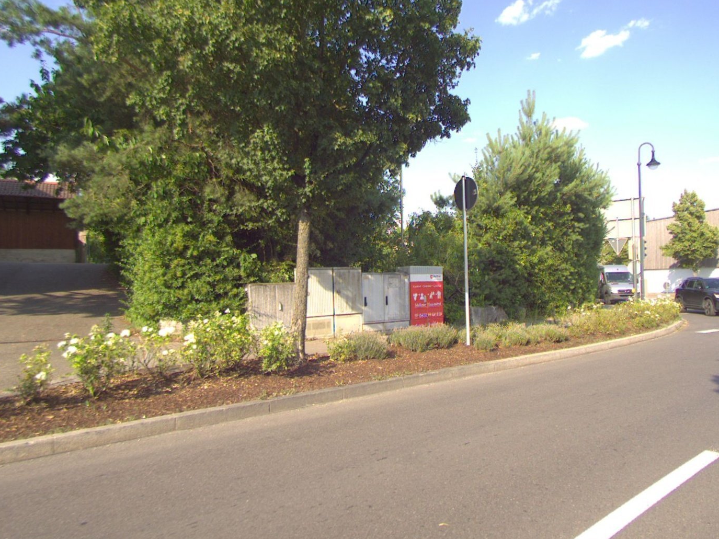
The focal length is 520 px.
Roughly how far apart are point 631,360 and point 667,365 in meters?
0.57

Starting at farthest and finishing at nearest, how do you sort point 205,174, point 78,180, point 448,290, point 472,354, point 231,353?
point 448,290 > point 78,180 > point 205,174 > point 472,354 > point 231,353

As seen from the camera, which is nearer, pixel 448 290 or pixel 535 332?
pixel 535 332

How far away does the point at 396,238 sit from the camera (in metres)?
18.4

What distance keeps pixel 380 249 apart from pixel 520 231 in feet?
15.5

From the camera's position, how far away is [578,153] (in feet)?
65.8

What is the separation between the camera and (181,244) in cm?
931

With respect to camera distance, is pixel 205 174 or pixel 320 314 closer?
pixel 205 174

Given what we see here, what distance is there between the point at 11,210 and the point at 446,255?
103 feet

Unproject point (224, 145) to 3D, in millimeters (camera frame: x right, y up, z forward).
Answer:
(-1733, 1525, 6639)

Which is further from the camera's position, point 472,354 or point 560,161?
point 560,161

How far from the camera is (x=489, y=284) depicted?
14432 mm

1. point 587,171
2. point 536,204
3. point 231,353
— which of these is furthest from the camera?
point 587,171

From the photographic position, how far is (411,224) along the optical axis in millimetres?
18649

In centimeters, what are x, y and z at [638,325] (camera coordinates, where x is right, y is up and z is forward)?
(710, -138, 1325)

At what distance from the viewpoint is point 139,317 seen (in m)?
9.89

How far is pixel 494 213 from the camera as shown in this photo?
1581 centimetres

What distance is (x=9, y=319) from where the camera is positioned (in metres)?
10.8

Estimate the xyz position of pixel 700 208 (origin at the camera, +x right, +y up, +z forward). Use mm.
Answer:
(32285, 5531, 49324)

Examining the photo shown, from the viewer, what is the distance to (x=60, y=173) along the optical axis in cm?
1019

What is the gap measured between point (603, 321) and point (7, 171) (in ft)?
55.4

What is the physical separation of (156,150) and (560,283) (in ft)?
46.6

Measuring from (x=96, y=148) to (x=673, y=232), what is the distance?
61.1 metres
